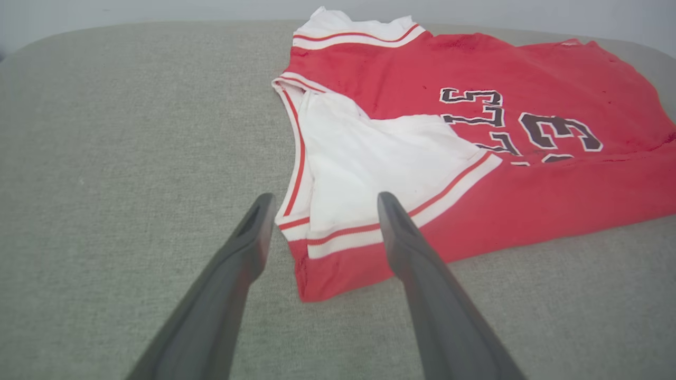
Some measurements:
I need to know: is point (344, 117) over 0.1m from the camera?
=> yep
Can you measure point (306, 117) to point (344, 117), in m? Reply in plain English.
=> From point (306, 117) to point (344, 117) it is 0.033m.
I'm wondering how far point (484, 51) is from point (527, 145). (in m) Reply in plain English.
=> distance from point (527, 145) to point (484, 51) is roughly 0.146m
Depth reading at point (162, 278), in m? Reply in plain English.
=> The camera sees point (162, 278) at a depth of 0.154m.
